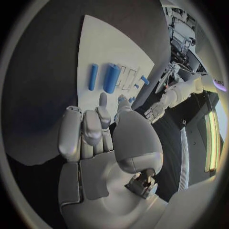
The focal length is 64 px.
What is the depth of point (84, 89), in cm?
14.4
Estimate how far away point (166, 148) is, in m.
1.08
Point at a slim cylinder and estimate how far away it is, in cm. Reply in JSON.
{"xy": [93, 77], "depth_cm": 12.2}
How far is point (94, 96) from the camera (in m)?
0.18
